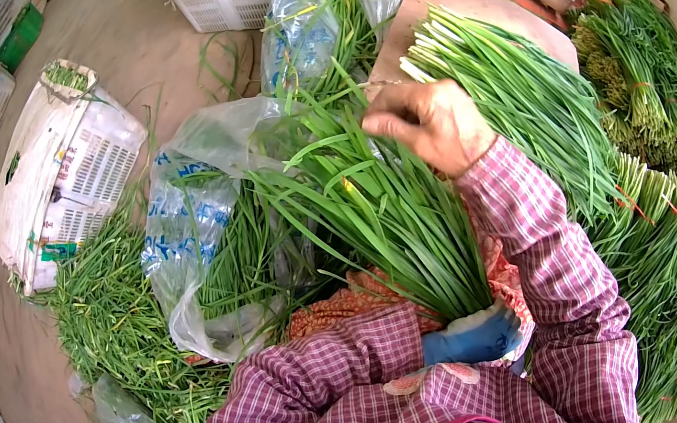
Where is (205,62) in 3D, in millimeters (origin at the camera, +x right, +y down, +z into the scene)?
(-479, -521, 863)

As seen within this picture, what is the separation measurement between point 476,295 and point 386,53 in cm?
38.6

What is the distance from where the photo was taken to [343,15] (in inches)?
19.48

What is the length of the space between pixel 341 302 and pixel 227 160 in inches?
12.65

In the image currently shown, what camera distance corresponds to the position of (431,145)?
22.1 centimetres

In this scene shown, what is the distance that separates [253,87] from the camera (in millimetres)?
836

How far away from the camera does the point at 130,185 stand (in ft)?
2.652

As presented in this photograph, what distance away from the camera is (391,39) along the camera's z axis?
0.424m

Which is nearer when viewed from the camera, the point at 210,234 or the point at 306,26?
the point at 306,26

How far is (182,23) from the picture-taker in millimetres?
914

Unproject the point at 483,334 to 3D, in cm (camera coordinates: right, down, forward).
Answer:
(17.8, 15.4, 31.1)

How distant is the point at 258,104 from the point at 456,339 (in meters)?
0.476

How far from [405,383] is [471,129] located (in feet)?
0.847

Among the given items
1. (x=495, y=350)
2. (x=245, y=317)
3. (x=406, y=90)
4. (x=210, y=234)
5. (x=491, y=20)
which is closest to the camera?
(x=406, y=90)

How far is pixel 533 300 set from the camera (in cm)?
25.5

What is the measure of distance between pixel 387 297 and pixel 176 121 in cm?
85.4

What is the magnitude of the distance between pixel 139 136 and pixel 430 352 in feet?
3.269

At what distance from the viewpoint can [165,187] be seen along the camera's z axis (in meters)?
0.620

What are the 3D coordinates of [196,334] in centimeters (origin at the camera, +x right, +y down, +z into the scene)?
(-32.3, 26.9, 56.0)

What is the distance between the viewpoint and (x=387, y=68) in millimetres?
415

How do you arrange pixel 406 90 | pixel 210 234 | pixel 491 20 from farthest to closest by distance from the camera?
pixel 210 234 → pixel 491 20 → pixel 406 90
